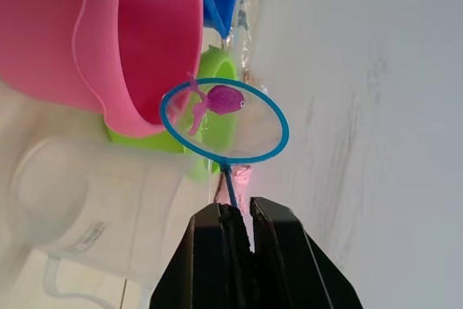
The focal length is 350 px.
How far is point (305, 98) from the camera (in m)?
0.723
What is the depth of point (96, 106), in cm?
15.6
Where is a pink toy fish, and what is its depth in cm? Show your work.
Location: (223, 99)
Edge pixels: (195, 105), (243, 105)
Span in pixels = 243 - 195 = 48 px
Actual span ≈ 2.7 cm
Distance = focal length · actual span / span in pixels = 350 · 2.7 / 48 = 19.7 cm
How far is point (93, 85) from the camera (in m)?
0.142
